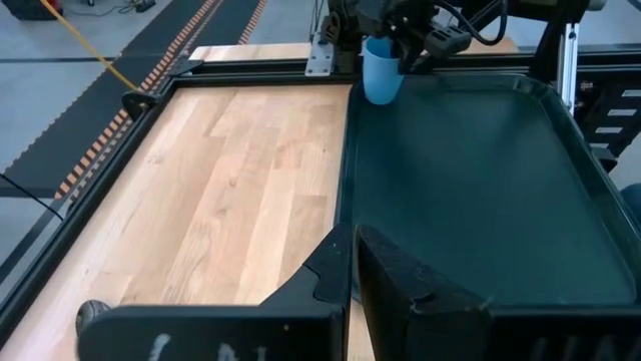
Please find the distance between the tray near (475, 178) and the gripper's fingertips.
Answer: 412 mm
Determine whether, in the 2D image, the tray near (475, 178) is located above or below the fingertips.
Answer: above
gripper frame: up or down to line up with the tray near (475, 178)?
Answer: down
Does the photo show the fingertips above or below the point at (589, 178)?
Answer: below
